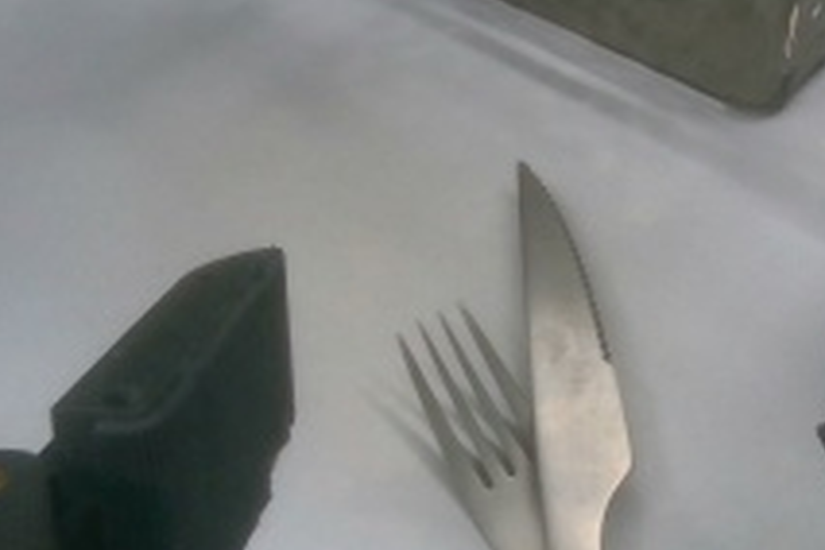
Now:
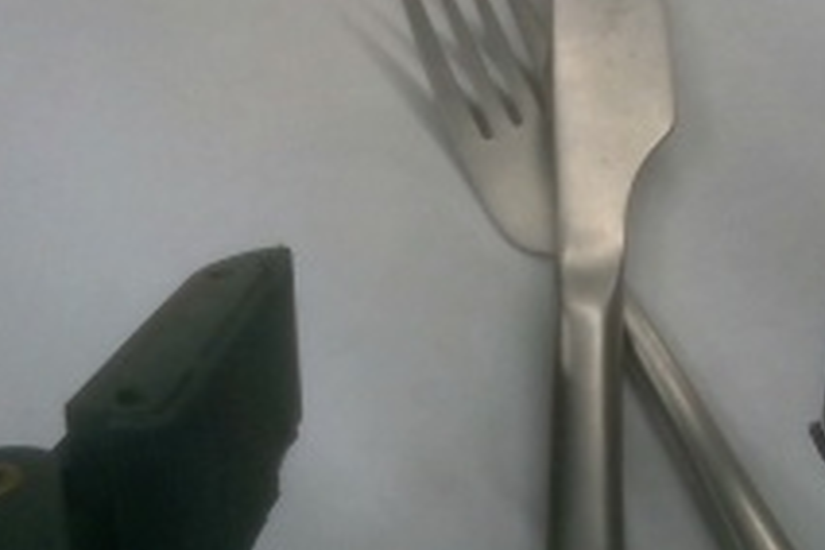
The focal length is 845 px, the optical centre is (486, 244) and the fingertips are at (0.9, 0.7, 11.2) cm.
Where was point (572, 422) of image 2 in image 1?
out of view
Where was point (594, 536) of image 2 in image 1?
out of view
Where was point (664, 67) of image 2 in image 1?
[620, 419]
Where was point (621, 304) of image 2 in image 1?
out of view
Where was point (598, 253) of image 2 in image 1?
out of view
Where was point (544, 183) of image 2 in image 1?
[536, 522]
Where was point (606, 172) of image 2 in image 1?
[583, 509]
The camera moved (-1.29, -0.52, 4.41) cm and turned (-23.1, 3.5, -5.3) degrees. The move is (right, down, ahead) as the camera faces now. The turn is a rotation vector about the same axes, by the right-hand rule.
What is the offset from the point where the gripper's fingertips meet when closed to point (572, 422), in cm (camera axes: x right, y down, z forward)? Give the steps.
Same point in image 1: out of view, so can't triangulate
Depth by eye ≈ 13.5 cm
Right of the camera = (x - centre x) * depth / focal length = (572 - 486) * 13.5 / 845 = 1.4 cm
Down from the camera = (y - centre y) * depth / focal length = (422 - 244) * 13.5 / 845 = 2.8 cm
Offset = (right, down, depth) - fingertips = (1.4, 2.8, 13.5) - (0.9, 0.7, 11.2) = (0.5, 2.1, 2.3) cm
Would the fingertips close on that exact spot? no
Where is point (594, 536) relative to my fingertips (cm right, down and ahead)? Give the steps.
Same point in image 1: out of view, so can't triangulate
Depth by eye ≈ 13.0 cm
Right of the camera = (x - centre x) * depth / focal length = (594 - 486) * 13.0 / 845 = 1.7 cm
Down from the camera = (y - centre y) * depth / focal length = (536 - 244) * 13.0 / 845 = 4.5 cm
Offset = (right, down, depth) - fingertips = (1.7, 4.5, 13.0) - (0.9, 0.7, 11.2) = (0.8, 3.8, 1.8) cm
Would the fingertips close on that exact spot? no
